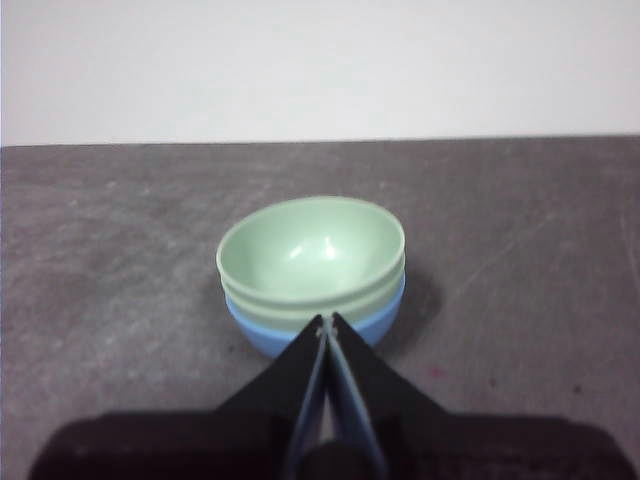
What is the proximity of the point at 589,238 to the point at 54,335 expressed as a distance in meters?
0.51

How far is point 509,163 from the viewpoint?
637 millimetres

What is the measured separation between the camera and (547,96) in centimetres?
69.2

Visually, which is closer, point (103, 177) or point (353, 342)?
point (353, 342)

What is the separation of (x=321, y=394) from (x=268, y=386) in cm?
3.1

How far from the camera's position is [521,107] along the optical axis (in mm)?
708

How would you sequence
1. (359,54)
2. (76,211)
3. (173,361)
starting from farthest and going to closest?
1. (359,54)
2. (76,211)
3. (173,361)

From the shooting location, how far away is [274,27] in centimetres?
72.4

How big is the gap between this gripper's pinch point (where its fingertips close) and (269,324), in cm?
16.2

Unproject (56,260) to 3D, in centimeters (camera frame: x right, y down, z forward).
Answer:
(-30.6, 2.5, 51.2)

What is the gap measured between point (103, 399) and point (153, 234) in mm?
254

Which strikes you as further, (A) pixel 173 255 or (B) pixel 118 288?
(A) pixel 173 255

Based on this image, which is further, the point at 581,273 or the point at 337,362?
the point at 581,273

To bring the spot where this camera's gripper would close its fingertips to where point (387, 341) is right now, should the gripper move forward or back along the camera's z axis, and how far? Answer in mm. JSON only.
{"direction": "forward", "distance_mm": 221}

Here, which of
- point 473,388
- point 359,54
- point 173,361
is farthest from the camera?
point 359,54

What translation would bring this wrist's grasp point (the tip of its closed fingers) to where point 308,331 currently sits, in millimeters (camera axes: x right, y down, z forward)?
(-5, -2, -18)

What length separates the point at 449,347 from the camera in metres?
0.34

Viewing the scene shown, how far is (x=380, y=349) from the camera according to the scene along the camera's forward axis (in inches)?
13.68

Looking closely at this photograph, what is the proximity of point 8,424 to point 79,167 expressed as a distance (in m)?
0.58

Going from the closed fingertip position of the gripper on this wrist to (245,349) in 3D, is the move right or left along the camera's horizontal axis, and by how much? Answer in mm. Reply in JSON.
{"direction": "left", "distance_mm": 66}

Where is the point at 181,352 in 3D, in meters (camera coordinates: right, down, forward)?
(-0.118, 0.092, 0.364)

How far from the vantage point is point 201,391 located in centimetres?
32.7

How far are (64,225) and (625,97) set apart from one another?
81.2 centimetres

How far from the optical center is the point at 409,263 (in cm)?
44.5

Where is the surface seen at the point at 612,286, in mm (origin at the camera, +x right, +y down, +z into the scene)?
(242, 41, 386)

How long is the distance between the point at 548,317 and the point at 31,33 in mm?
939

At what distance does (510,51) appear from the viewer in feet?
2.21
